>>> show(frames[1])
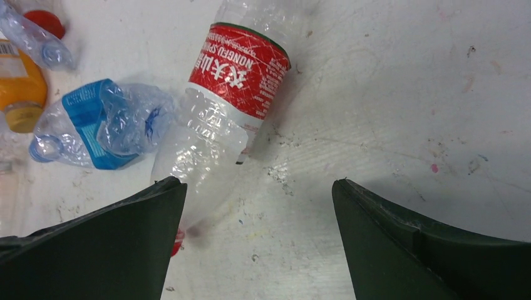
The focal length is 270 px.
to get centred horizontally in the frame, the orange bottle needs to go right.
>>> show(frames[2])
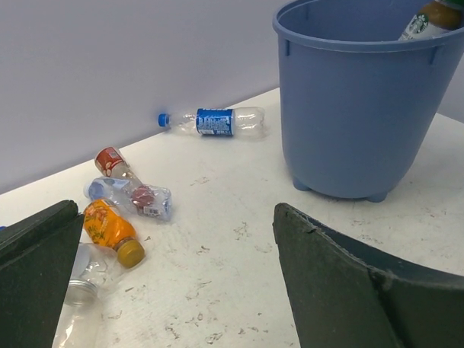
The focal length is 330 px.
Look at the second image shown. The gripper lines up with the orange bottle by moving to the left.
